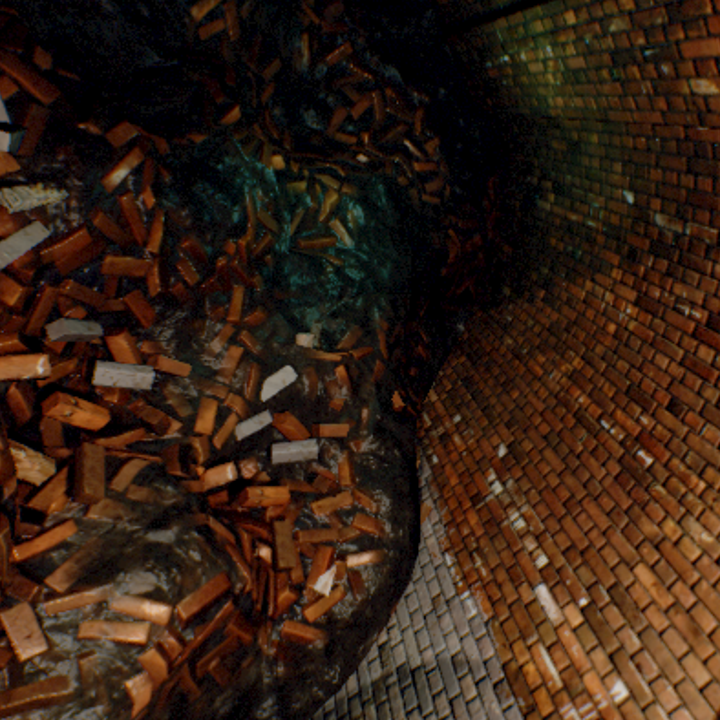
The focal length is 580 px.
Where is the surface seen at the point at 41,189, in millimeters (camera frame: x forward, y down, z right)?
(3041, -831, -1525)

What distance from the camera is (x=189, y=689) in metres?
3.41

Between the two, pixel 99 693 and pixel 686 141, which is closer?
pixel 99 693

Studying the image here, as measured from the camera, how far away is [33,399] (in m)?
3.42

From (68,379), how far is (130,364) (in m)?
0.33

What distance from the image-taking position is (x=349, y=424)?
4.48 m

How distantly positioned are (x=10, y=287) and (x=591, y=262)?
3.84 m

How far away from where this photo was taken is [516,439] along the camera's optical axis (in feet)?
15.0

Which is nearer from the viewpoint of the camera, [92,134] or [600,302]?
[92,134]

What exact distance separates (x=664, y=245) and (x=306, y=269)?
8.69 ft

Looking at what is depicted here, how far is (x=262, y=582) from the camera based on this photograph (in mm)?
3789

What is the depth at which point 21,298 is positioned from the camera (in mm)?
3188

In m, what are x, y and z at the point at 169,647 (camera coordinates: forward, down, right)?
(3.05, 1.44, -0.93)

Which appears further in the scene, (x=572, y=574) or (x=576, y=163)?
(x=576, y=163)

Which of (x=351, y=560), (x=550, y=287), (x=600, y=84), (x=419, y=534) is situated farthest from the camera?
(x=550, y=287)

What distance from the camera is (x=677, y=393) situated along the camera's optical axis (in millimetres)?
3378

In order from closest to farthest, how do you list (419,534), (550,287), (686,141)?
(686,141), (419,534), (550,287)

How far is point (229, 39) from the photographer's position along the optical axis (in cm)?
478

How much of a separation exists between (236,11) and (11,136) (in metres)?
2.52

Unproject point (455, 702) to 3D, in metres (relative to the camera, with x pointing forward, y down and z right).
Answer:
(3.31, 1.97, 0.56)

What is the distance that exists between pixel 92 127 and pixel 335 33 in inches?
116

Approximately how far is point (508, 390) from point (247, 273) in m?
2.41

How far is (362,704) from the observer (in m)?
3.69
